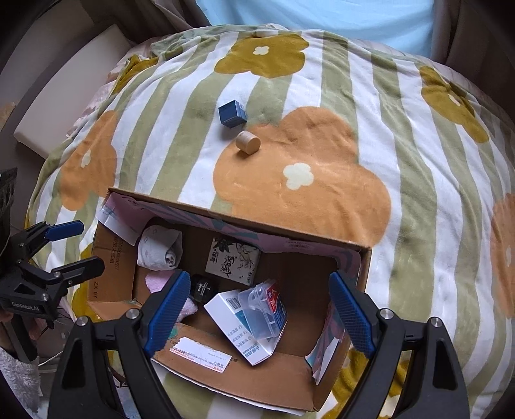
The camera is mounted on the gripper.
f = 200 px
How broad is the short tan cylinder? A rough figure will do.

The short tan cylinder is approximately 4cm in width.

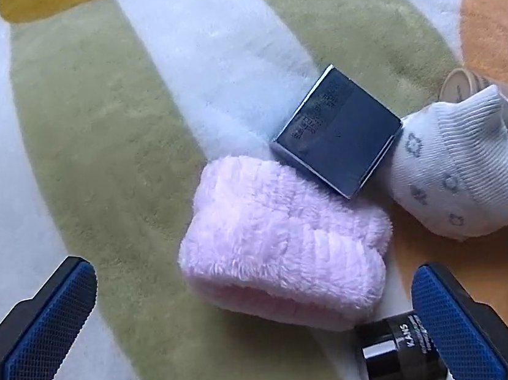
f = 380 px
How broad is the dark blue box? A rough figure will do.

The dark blue box is approximately 4cm in width.

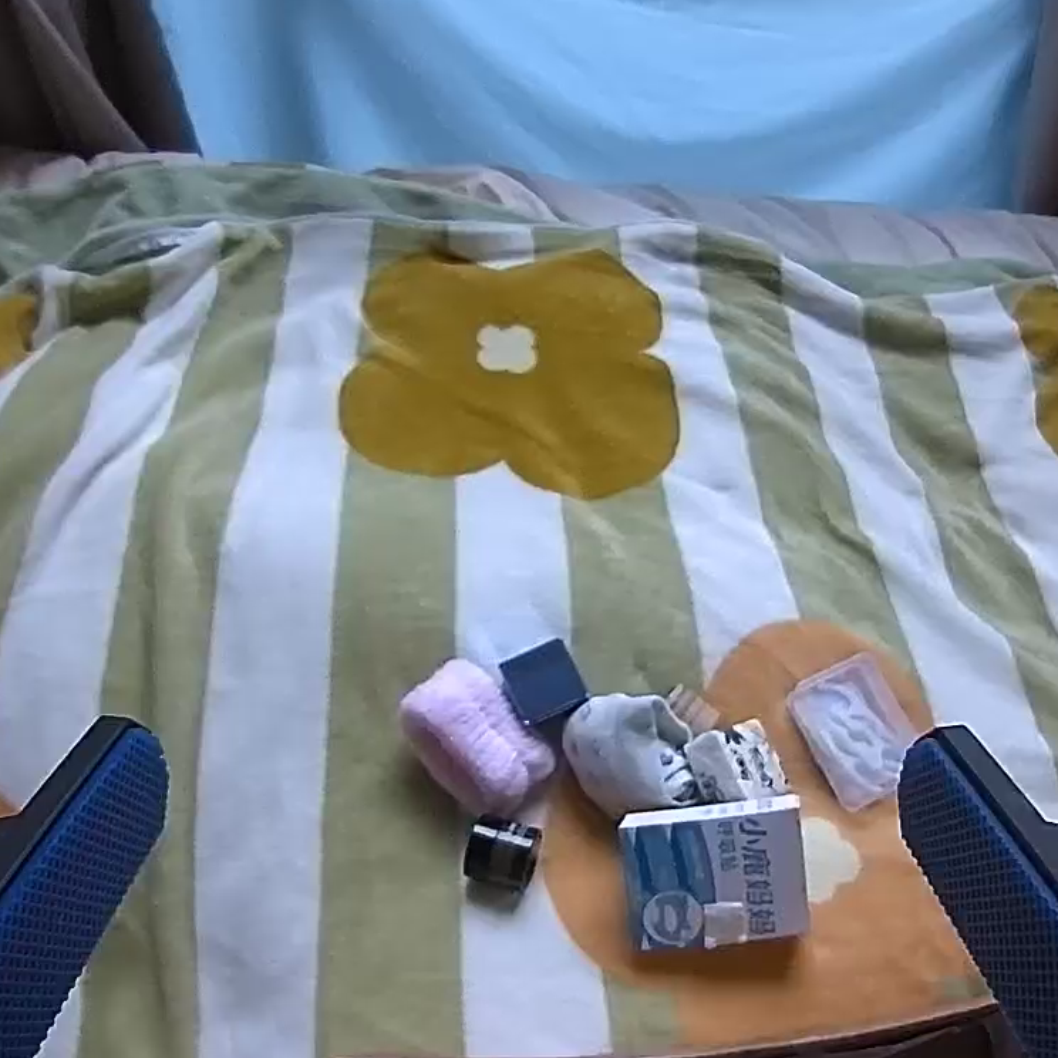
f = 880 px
How broad is the pink fluffy roll? A rough figure will do.

The pink fluffy roll is approximately 6cm in width.

